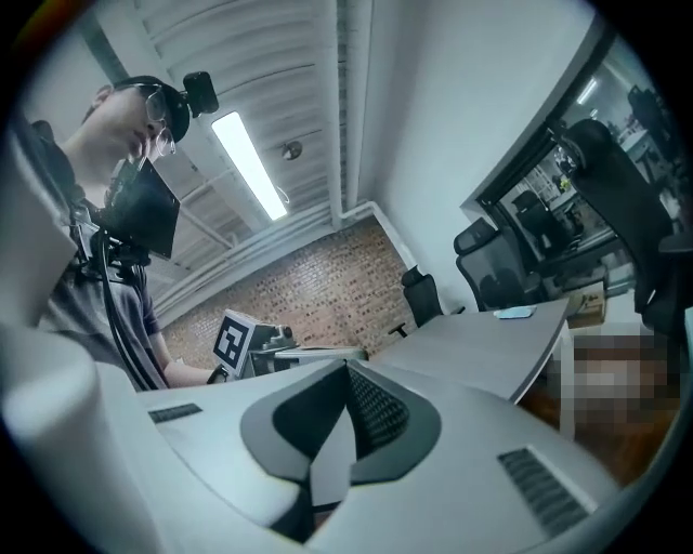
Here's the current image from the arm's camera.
From this vantage point, how far off is the spot at pixel 323,298?
roughly 7 ft
Which of the spot at pixel 246,233 and the spot at pixel 453,273 is at the front, depth-wise?
the spot at pixel 453,273
Find out if the spot at pixel 350,254 is farther than 17 ft from the camera
no
farther from camera: the spot at pixel 319,335 than the spot at pixel 327,137?
yes
distance camera the spot at pixel 347,176
roughly 6 ft
What's the spatial distance between the spot at pixel 246,233 and the spot at pixel 347,176?
roughly 6 ft
